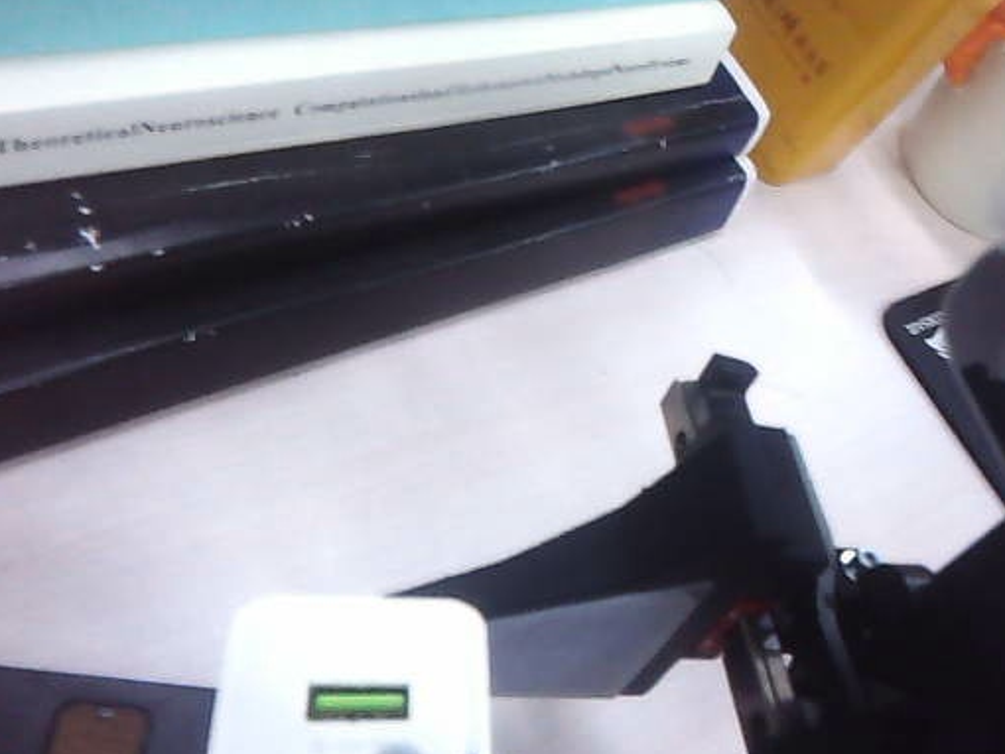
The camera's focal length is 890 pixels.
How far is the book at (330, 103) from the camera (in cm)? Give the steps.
Real span: about 2.6 cm
Edges: (324, 33), (334, 141)
Span in the image = sqrt((334 - 324)^2 + (141 - 33)^2) = 108 px
Distance = focal length * real span / span in the image = 890 * 2.6 / 108 = 21.4 cm
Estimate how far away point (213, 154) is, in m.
0.208
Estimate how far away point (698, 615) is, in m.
0.160
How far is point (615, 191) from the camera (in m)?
0.293
